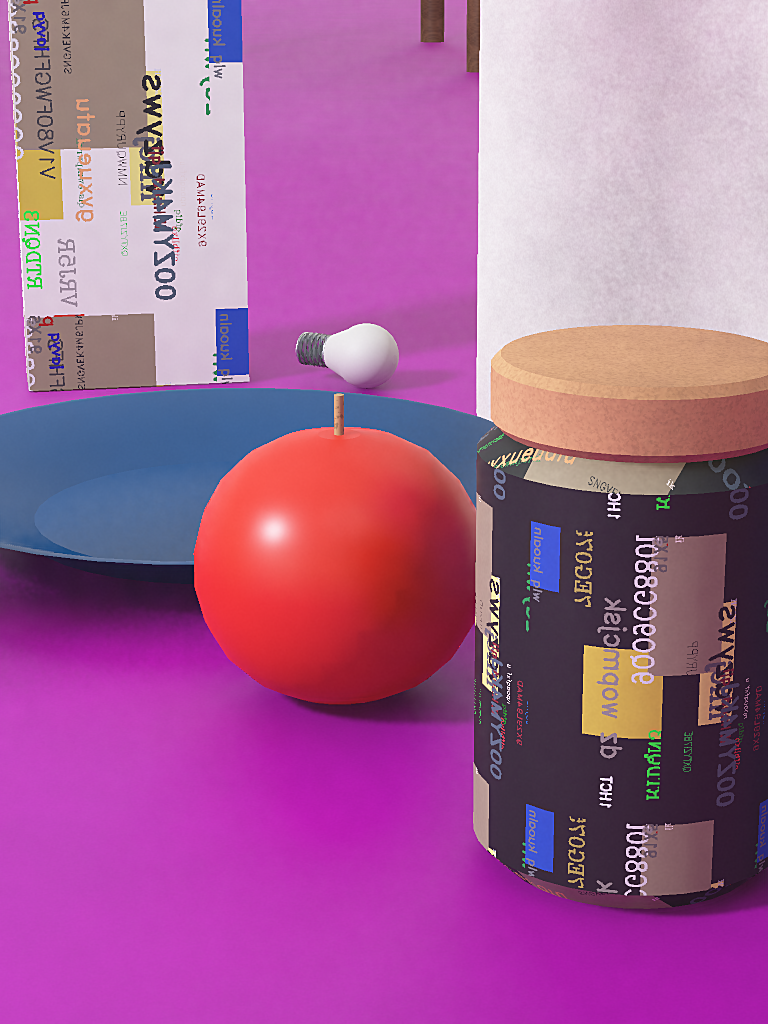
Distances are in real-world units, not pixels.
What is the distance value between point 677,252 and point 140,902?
35.6cm

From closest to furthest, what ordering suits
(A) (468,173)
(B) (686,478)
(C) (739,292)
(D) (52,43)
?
1. (B) (686,478)
2. (C) (739,292)
3. (D) (52,43)
4. (A) (468,173)

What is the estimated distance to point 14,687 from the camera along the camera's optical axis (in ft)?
1.87

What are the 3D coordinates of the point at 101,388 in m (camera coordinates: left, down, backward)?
(0.115, -0.050, -0.891)

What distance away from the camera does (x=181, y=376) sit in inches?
35.24

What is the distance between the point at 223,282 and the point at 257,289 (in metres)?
0.21

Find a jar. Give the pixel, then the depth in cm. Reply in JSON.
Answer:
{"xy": [624, 614], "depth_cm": 42.6}

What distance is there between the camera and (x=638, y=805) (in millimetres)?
437

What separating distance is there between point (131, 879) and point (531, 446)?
0.416 ft

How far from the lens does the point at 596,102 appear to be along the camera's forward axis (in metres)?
0.75

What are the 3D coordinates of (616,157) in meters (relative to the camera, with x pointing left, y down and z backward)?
(-0.080, -0.122, -0.749)

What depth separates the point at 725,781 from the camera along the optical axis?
439mm

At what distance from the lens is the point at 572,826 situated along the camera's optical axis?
1.449 feet

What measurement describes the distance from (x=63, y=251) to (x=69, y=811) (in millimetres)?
417

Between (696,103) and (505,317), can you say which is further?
(505,317)

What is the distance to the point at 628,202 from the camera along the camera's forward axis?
0.75 metres

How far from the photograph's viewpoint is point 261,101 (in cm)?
194.7

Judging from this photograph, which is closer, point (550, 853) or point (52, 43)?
point (550, 853)
